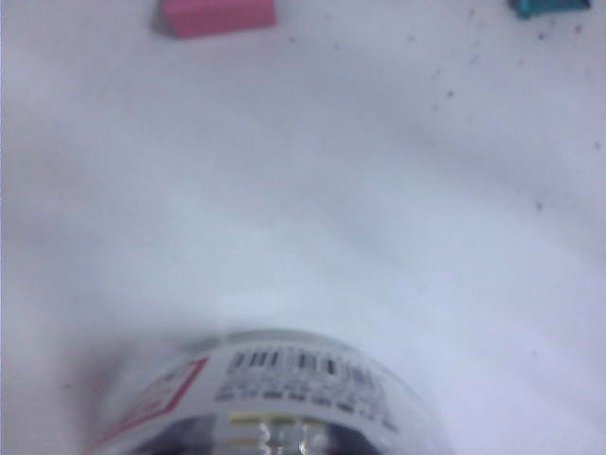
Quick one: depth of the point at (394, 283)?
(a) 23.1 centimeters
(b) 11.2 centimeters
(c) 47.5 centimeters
b

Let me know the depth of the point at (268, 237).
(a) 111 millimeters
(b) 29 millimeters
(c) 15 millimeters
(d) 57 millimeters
a

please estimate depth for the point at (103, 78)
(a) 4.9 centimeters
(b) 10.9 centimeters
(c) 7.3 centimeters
b

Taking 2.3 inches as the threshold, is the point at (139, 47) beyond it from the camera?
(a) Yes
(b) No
a

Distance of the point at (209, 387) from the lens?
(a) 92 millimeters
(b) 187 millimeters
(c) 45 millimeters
a

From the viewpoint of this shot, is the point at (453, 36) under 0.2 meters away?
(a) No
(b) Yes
b

